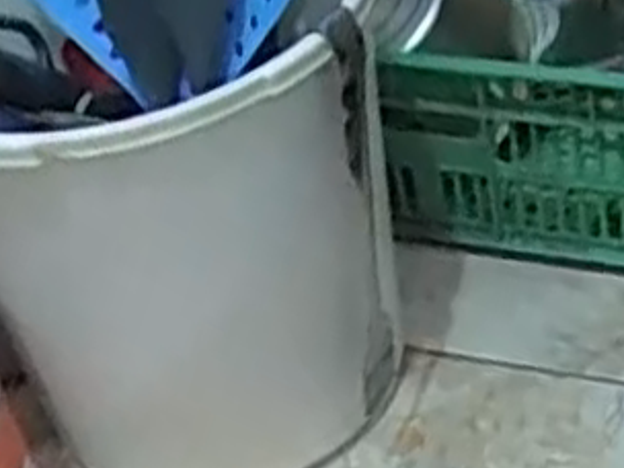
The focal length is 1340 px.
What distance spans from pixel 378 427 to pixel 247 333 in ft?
0.357

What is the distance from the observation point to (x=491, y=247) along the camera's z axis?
2.636 ft

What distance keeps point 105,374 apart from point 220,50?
0.544 feet

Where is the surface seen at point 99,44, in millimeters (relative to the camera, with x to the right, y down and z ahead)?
(-104, -93, 672)

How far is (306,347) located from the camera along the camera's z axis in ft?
2.123

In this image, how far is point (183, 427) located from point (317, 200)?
0.544 ft

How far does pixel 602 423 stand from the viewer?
0.695 meters

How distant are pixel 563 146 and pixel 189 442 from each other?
0.260m

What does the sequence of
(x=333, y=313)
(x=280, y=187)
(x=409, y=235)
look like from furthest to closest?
(x=409, y=235), (x=333, y=313), (x=280, y=187)

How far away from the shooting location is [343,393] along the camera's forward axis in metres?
0.671

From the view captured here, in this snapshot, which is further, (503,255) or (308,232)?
(503,255)

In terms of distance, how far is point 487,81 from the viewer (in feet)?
2.358

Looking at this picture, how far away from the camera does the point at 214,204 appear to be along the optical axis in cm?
58.2

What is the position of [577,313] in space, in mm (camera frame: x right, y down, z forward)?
(151, 45, 752)

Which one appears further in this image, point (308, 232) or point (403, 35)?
point (403, 35)

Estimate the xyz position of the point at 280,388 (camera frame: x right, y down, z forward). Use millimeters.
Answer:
(-15, 76, 665)

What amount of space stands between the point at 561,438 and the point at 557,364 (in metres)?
0.055

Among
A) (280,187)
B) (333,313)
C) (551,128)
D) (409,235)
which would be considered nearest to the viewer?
(280,187)

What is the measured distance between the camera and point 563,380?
721 mm

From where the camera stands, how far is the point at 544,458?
679mm

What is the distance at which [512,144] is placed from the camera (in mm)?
754

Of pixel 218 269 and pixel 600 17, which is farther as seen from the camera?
pixel 600 17
